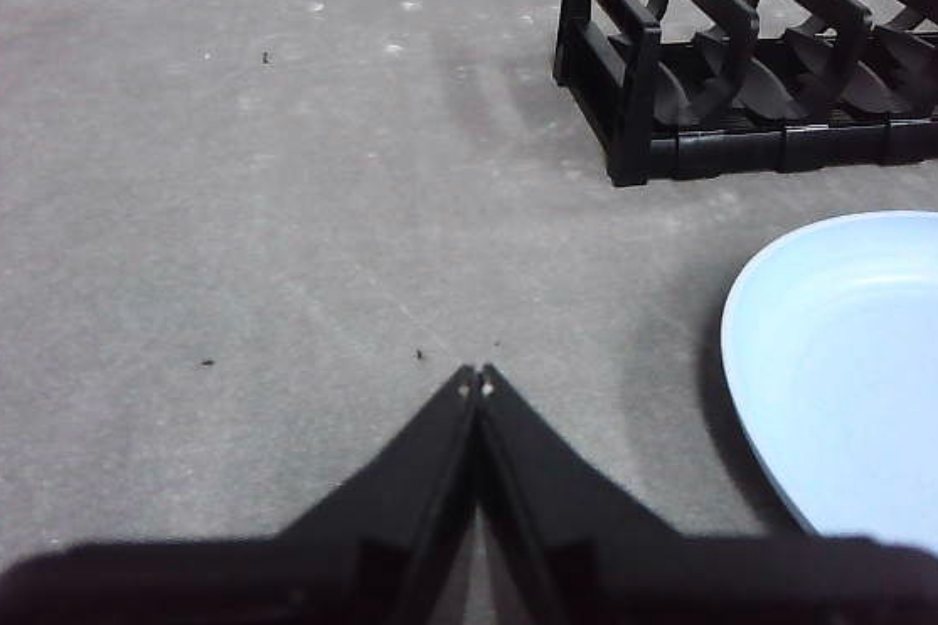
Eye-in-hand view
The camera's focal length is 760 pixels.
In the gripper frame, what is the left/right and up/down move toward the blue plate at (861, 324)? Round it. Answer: Right by 14 cm, then down by 6 cm.
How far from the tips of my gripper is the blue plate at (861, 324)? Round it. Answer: 21 cm.
